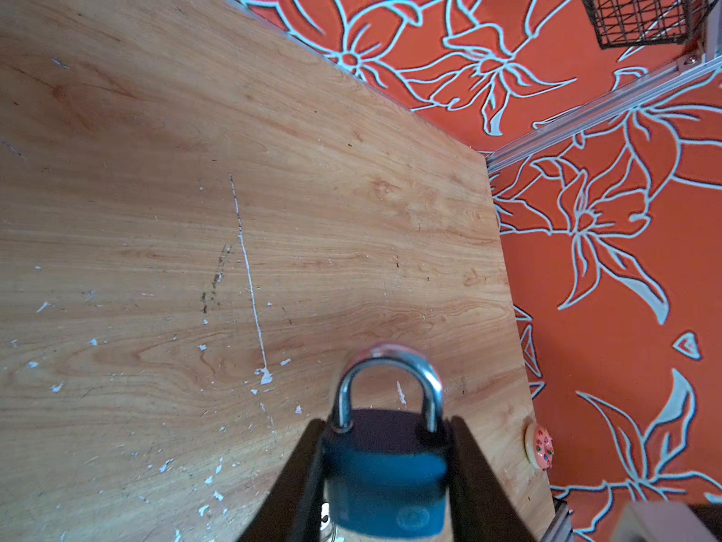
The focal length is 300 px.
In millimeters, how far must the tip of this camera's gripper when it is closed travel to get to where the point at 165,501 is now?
212

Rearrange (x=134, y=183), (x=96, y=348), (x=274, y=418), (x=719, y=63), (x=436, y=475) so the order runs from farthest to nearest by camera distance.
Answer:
(x=719, y=63) > (x=274, y=418) > (x=134, y=183) > (x=96, y=348) > (x=436, y=475)

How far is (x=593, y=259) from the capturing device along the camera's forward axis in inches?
23.14

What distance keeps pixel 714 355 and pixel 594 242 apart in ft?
0.806

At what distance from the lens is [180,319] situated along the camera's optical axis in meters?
0.247

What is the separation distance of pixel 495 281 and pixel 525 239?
174 mm

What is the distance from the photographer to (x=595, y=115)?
0.575 meters

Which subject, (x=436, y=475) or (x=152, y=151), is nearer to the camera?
(x=436, y=475)

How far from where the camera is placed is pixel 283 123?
342mm

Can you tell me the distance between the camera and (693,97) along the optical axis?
0.475 meters

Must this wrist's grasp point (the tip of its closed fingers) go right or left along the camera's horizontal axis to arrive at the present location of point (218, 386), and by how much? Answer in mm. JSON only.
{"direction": "left", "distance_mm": 119}

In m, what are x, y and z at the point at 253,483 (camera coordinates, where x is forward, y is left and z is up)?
(0.258, 0.085, -0.159)

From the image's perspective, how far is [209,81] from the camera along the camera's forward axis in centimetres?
29.6

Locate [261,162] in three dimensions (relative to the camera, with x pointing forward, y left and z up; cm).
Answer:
(31.6, 9.9, 10.4)

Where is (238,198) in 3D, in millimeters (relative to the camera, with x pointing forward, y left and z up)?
(294, 114, 65)

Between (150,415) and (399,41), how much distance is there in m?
0.483

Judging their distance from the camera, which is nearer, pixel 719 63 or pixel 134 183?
pixel 134 183

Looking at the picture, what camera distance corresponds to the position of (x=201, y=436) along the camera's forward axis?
0.795 feet

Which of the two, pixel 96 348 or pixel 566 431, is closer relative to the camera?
pixel 96 348

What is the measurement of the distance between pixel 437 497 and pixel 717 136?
732 millimetres

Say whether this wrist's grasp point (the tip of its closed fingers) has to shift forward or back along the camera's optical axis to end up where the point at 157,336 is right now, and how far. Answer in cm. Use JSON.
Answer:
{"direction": "forward", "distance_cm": 14.1}

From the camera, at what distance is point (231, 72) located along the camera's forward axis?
313 mm

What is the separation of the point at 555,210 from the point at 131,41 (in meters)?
0.734

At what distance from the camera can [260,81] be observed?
1.092 feet

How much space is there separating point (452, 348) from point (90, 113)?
466 mm

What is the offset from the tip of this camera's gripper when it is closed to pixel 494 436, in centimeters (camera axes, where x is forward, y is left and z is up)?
(39.4, -21.3, -20.4)

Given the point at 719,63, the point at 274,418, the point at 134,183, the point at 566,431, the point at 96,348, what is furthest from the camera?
the point at 566,431
